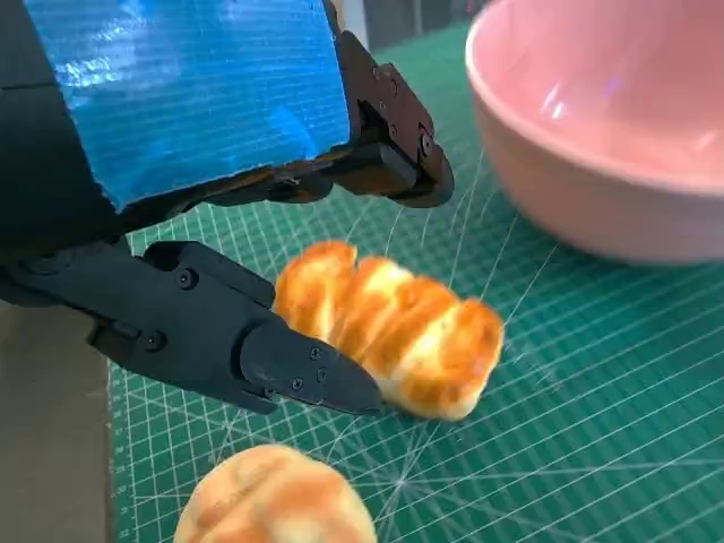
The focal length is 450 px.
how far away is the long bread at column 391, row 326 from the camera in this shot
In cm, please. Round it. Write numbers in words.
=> Nineteen centimetres.
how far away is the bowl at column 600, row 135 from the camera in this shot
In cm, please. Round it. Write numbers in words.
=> Thirty-one centimetres.
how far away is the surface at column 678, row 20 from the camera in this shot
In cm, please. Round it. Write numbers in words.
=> Twenty-seven centimetres.
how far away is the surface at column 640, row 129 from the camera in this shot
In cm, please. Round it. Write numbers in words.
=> Thirty centimetres.
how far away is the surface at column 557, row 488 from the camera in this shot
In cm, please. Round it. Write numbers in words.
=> Nineteen centimetres.
